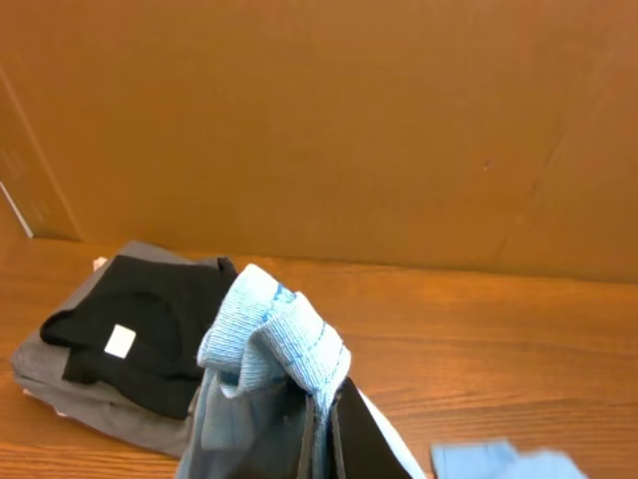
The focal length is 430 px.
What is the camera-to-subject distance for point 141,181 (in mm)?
732

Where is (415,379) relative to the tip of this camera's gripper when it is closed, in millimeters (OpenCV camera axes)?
(154, 190, 592)

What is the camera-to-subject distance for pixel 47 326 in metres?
0.540

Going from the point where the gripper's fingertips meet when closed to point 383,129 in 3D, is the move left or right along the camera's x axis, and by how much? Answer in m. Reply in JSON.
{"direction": "right", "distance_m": 0.096}

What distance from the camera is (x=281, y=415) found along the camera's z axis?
0.072m

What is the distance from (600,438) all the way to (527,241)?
1.118 ft

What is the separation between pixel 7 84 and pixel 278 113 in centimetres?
38.7

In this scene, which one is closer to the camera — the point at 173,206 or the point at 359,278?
the point at 173,206

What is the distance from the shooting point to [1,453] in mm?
568

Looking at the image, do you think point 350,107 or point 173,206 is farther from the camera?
point 173,206

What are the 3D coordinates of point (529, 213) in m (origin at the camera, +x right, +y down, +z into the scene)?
(0.373, -0.046, 0.756)

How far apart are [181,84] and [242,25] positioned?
124 millimetres

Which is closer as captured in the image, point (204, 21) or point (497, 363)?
point (204, 21)

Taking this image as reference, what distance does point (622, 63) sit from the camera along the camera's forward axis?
0.565m

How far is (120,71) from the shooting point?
594 millimetres

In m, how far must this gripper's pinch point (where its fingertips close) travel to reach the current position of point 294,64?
0.555

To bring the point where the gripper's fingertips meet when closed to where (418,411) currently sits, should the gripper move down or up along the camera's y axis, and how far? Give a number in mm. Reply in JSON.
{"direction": "down", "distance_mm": 227}

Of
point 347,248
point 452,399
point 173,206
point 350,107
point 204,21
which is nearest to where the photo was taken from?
point 204,21

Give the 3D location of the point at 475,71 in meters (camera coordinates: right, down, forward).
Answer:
(0.211, -0.227, 0.579)

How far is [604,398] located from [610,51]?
52.7 centimetres

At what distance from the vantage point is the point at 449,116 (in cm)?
62.8

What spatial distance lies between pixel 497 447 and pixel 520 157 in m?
0.439

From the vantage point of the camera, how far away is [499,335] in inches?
29.81

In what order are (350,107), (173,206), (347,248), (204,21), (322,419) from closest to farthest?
(322,419) < (204,21) < (350,107) < (173,206) < (347,248)

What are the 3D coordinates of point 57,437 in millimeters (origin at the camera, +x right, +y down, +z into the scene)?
(-356, 269, 587)

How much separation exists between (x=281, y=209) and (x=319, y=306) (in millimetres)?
186

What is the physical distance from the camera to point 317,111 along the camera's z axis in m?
0.629
